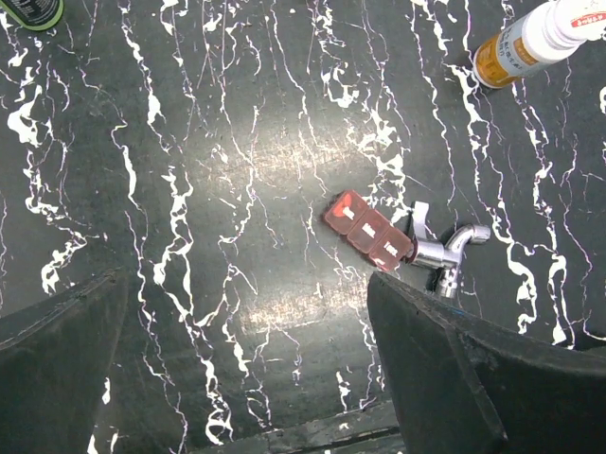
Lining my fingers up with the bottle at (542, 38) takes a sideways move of 24.4 cm right.
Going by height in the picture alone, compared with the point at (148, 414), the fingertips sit higher.
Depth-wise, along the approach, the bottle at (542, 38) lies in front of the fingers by 25.7 cm.
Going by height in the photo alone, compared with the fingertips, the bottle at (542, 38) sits higher.
